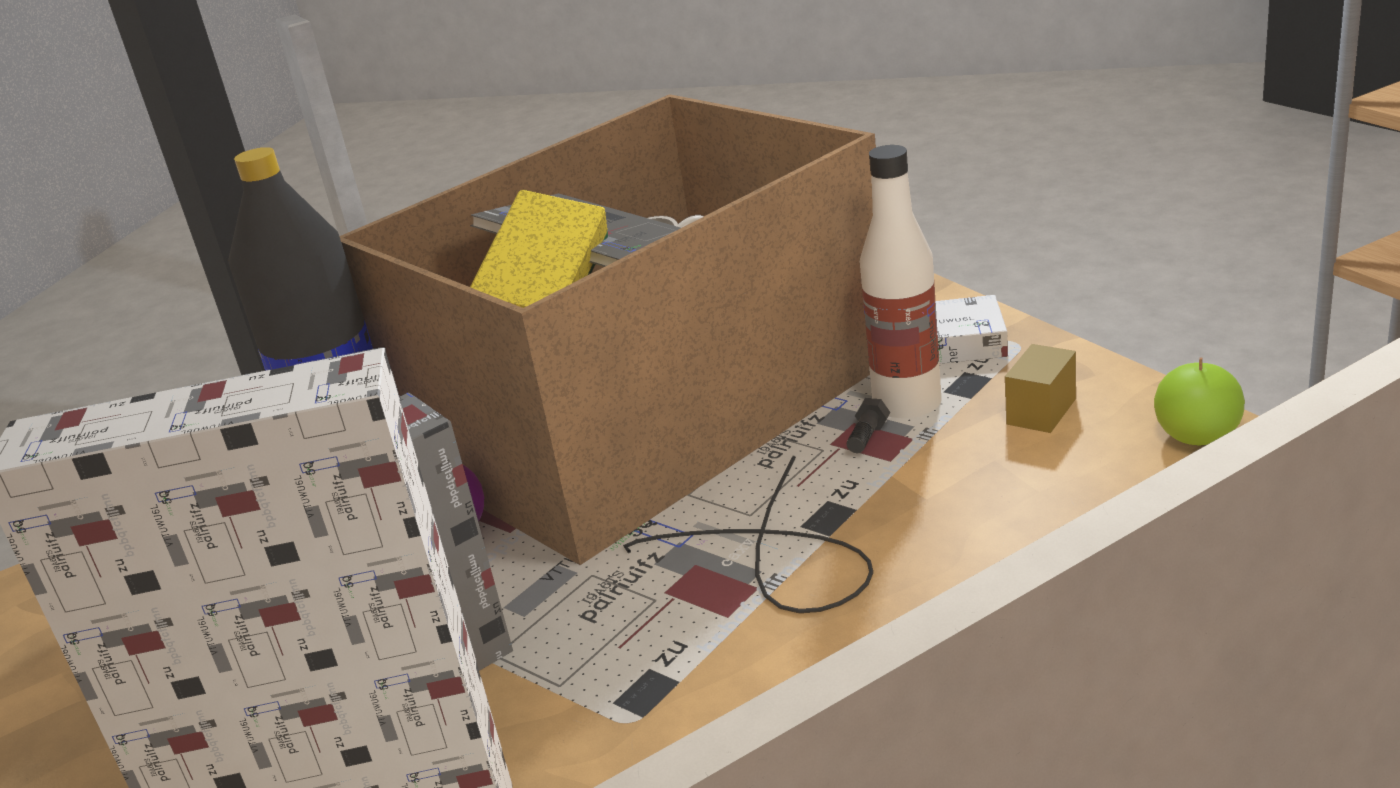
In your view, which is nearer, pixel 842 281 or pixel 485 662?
pixel 485 662

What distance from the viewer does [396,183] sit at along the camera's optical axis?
4.034 meters

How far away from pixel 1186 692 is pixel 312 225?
751 millimetres

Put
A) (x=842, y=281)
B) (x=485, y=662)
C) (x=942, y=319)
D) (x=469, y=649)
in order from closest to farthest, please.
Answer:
(x=469, y=649)
(x=485, y=662)
(x=842, y=281)
(x=942, y=319)

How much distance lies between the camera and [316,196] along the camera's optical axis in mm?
4036

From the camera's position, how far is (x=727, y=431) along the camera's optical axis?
1.130 meters

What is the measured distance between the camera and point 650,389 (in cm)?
105.4

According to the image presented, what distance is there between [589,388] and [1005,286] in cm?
204.8

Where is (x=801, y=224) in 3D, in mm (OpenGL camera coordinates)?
(84, 140, -1122)

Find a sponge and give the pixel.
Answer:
[541, 248]

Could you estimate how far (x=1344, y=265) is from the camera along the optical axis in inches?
71.54

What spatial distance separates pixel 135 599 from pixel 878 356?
2.132ft

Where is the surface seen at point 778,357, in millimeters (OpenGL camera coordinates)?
(66, 31, -1149)

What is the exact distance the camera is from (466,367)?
104.7 cm

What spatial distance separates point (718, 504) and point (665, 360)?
0.426 feet

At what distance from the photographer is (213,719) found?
2.415 feet

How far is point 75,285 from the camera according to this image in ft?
12.103

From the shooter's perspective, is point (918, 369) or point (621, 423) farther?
point (918, 369)
